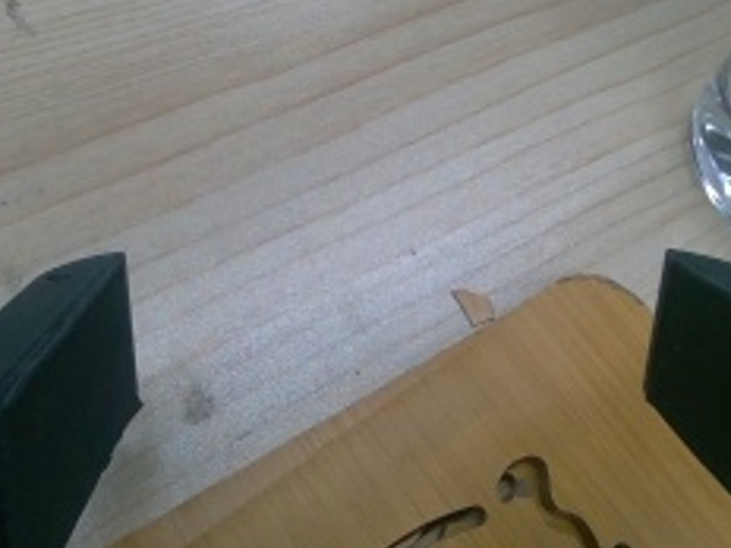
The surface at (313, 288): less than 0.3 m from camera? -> yep
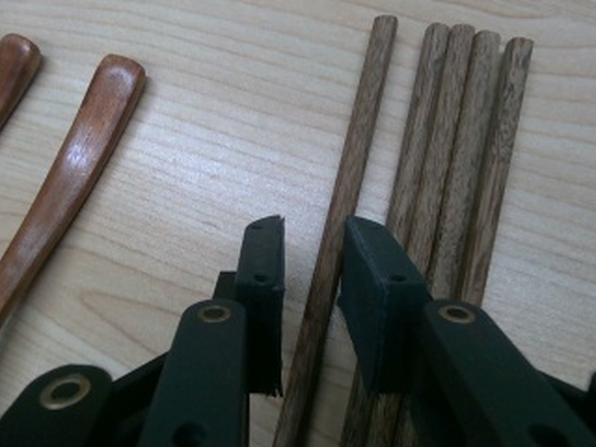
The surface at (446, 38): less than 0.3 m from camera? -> yep
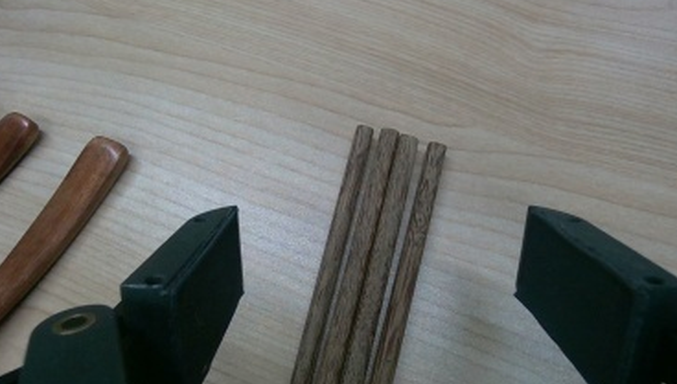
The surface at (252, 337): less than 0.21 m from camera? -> yep
